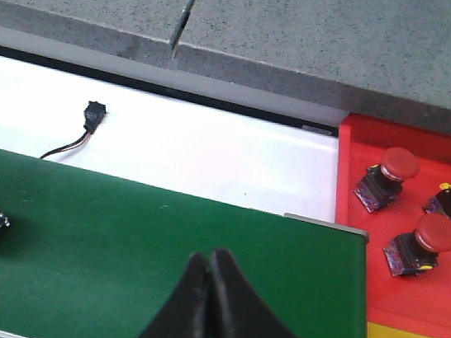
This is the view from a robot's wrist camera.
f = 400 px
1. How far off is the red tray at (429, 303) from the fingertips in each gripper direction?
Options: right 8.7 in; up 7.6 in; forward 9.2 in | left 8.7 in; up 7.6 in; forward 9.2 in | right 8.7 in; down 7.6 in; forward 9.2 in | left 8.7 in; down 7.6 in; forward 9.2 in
right 8.7 in; down 7.6 in; forward 9.2 in
